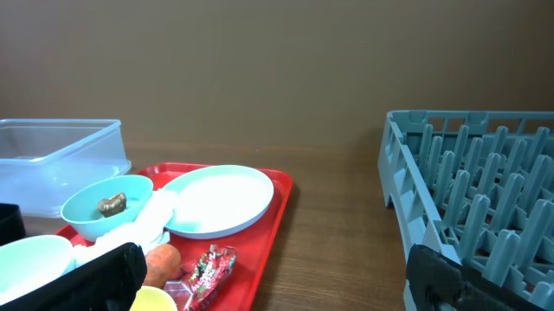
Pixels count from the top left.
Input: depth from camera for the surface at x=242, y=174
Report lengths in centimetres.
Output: About 50.0 cm.
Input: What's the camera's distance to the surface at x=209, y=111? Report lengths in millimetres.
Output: Estimated at 655 mm.
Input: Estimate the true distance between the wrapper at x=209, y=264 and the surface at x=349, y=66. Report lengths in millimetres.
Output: Straight line: 438 mm.
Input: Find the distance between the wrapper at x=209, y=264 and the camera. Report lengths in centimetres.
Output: The depth is 31.4 cm.
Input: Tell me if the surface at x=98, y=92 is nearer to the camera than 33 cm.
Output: no
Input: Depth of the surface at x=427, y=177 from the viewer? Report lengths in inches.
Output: Approximately 17.3 in.
